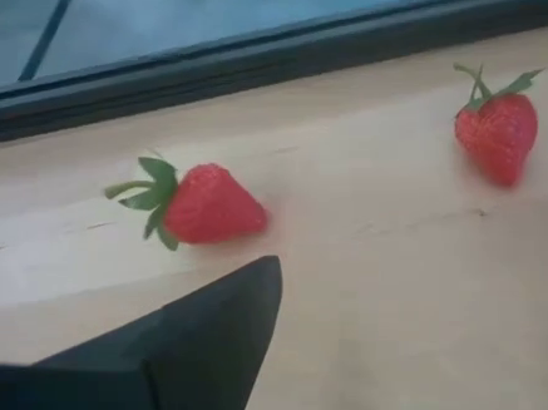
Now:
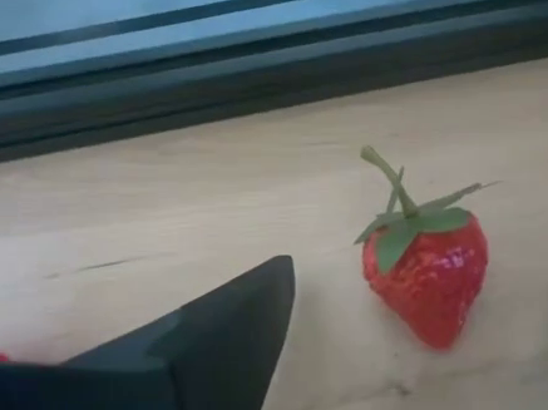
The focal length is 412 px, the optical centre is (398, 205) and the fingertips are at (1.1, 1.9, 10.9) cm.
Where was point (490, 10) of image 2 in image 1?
out of view
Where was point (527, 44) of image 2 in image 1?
out of view
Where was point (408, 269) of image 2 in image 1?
[487, 118]
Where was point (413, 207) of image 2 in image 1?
[489, 94]
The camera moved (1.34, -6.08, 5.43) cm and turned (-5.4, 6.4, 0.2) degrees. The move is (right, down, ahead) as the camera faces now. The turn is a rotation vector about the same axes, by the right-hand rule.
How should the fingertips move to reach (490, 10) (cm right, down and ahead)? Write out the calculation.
In image 1: out of view, so can't triangulate
Depth by eye: about 14.6 cm
Right of the camera = (x - centre x) * depth / focal length = (490 - 398) * 14.6 / 412 = 3.3 cm
Down from the camera = (y - centre y) * depth / focal length = (10 - 205) * 14.6 / 412 = -6.9 cm
Offset = (right, down, depth) - fingertips = (3.3, -6.9, 14.6) - (1.1, 1.9, 10.9) = (2.2, -8.8, 3.7) cm
If I closed now, would that point be between the fingertips? no
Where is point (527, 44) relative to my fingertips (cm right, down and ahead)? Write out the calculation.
In image 1: out of view, so can't triangulate
Depth by eye: about 14.8 cm
Right of the camera = (x - centre x) * depth / focal length = (527 - 398) * 14.8 / 412 = 4.6 cm
Down from the camera = (y - centre y) * depth / focal length = (44 - 205) * 14.8 / 412 = -5.8 cm
Offset = (right, down, depth) - fingertips = (4.6, -5.8, 14.8) - (1.1, 1.9, 10.9) = (3.5, -7.7, 3.9) cm
If I closed now, would that point be between the fingertips? no
